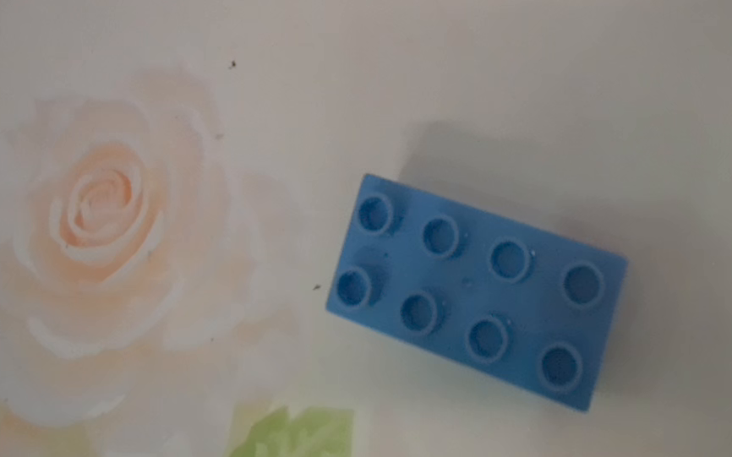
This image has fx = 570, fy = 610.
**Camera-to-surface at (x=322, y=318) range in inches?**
roughly 6.5 inches

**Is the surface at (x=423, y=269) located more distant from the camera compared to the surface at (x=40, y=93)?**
no

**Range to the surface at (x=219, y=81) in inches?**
roughly 7.2 inches

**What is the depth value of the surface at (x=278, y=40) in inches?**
roughly 6.9 inches

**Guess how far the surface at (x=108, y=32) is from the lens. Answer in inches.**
roughly 8.0 inches

